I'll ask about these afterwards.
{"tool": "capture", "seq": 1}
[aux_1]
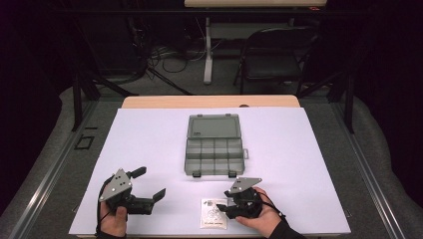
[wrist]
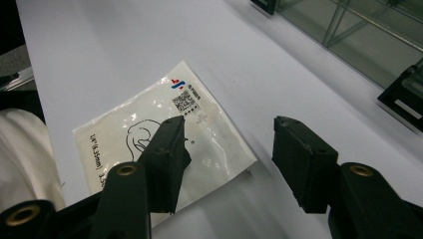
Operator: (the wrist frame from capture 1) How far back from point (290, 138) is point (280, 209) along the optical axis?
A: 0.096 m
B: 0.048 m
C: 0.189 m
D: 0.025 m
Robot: D
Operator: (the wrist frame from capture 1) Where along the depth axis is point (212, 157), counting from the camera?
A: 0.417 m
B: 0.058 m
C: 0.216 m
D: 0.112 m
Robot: D
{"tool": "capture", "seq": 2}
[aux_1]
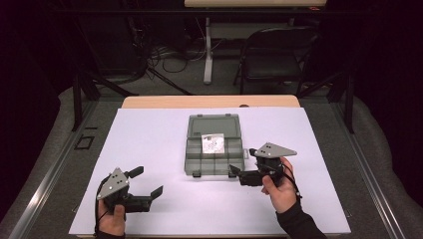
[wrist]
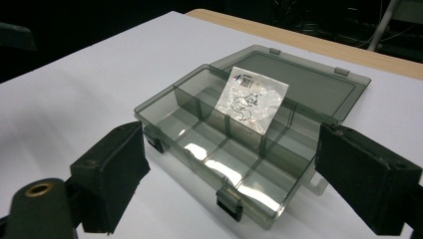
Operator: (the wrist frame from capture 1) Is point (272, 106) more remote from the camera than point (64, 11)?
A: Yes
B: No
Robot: B
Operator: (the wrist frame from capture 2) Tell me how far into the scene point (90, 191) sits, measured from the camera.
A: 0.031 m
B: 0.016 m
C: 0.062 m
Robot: C
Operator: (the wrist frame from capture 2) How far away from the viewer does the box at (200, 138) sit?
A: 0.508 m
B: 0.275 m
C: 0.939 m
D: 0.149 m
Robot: B
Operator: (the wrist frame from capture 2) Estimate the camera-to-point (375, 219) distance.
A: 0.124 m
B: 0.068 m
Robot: B
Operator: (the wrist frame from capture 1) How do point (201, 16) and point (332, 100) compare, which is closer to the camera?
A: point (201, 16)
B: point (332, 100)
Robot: B
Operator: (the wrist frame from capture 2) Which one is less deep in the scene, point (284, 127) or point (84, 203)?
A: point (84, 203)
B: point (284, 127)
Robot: A
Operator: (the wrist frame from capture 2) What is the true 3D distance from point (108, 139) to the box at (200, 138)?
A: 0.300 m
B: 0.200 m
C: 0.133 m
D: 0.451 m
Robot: B
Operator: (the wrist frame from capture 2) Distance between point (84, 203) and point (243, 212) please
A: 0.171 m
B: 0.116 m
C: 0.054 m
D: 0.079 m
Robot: A
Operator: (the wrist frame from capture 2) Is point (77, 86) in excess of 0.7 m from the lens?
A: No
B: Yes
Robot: A
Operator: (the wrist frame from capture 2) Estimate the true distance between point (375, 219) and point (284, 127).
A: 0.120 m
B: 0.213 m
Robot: B
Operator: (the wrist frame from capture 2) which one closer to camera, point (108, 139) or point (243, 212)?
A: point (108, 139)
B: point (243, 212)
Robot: A
